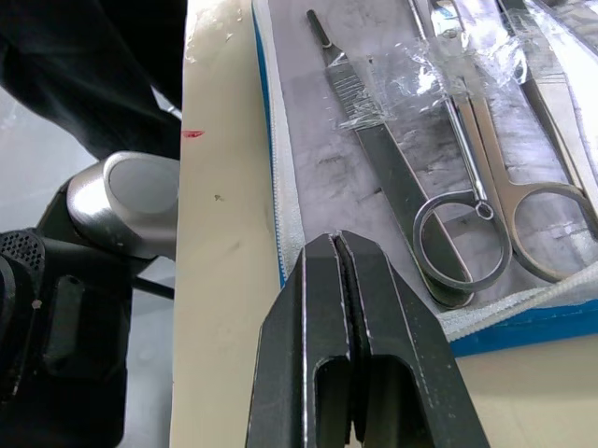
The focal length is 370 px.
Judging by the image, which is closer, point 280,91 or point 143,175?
point 280,91

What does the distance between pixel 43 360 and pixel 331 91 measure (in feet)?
0.650

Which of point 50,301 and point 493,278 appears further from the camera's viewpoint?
point 50,301

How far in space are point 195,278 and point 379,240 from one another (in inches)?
2.20

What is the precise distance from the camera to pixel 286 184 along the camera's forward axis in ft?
0.377

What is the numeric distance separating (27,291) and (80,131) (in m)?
0.556

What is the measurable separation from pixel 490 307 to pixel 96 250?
0.892 ft

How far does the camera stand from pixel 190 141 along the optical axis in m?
0.141

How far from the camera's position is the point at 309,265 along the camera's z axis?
8.0 centimetres

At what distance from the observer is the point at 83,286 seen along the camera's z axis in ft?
0.765

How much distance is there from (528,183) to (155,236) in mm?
262

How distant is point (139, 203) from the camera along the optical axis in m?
0.286

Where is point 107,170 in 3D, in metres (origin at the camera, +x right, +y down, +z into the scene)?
(-0.149, -0.041, 0.285)

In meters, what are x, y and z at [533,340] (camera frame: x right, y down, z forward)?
(0.056, 0.028, 0.087)

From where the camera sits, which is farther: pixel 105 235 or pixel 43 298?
pixel 105 235

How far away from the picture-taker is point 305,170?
0.116 meters

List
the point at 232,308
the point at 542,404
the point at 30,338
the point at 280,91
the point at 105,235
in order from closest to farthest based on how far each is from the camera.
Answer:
the point at 542,404, the point at 232,308, the point at 280,91, the point at 30,338, the point at 105,235

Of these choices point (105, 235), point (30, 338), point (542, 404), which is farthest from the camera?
point (105, 235)

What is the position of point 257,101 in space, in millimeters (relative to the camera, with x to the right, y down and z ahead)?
(-16, -46, 139)

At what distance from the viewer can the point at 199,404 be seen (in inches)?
3.66

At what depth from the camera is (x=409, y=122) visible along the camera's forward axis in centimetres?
11.8

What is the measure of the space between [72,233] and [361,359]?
291 mm

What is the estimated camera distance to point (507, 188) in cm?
10.0
